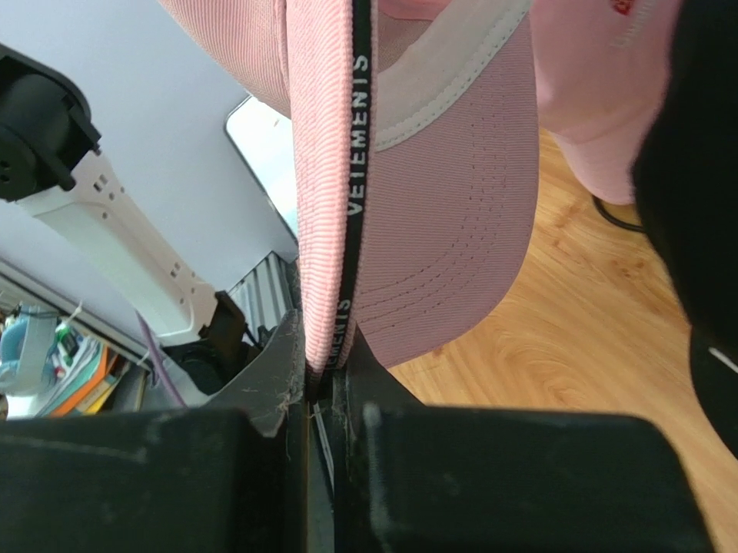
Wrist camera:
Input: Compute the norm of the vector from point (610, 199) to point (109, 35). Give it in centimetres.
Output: 64.1
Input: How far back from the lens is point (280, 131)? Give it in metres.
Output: 0.680
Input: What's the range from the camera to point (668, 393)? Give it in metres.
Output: 0.321
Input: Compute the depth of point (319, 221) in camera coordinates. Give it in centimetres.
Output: 9.2
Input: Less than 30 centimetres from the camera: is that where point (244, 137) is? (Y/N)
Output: N
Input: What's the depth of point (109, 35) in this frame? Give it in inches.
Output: 24.9
